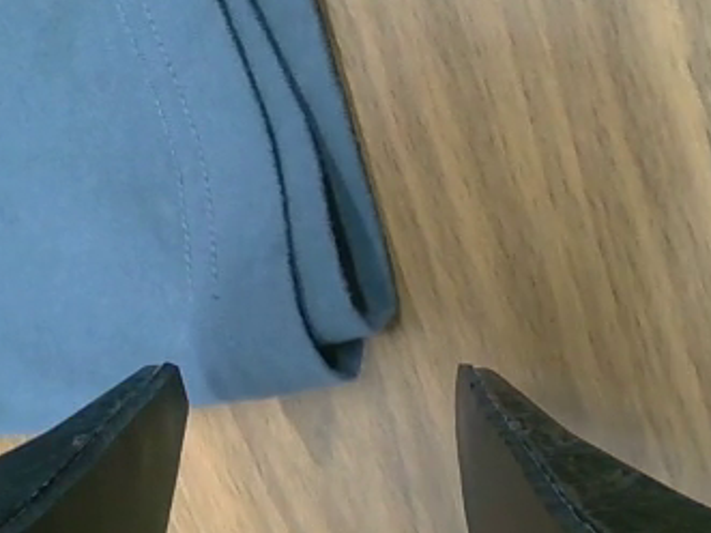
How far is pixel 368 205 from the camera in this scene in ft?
0.51

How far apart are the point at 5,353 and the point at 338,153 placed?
0.10 m

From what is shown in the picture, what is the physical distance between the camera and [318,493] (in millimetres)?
181

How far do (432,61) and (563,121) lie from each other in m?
0.03

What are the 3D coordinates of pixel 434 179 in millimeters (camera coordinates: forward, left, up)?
(153, -14, 16)

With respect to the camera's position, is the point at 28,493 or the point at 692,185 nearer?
the point at 28,493

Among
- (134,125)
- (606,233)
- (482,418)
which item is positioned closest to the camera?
(482,418)

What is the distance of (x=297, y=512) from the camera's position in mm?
184

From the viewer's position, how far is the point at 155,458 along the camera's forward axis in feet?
0.43

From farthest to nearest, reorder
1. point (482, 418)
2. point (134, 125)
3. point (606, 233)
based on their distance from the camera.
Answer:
1. point (134, 125)
2. point (606, 233)
3. point (482, 418)

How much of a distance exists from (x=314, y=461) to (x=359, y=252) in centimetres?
4.9

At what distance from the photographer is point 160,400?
0.442 ft

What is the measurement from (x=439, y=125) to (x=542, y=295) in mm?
35

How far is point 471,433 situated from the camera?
134 millimetres

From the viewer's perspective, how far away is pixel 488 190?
15.0 cm

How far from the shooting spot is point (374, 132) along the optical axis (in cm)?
15.4

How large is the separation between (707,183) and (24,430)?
0.542ft

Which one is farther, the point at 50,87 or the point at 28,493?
the point at 50,87

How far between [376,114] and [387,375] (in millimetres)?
51

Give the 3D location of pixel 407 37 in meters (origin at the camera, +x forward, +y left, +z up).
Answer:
(0.147, -0.009, 0.040)

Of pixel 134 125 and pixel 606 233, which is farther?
pixel 134 125

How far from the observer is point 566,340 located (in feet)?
0.50

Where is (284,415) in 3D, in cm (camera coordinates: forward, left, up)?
(17.8, 1.5, -3.2)
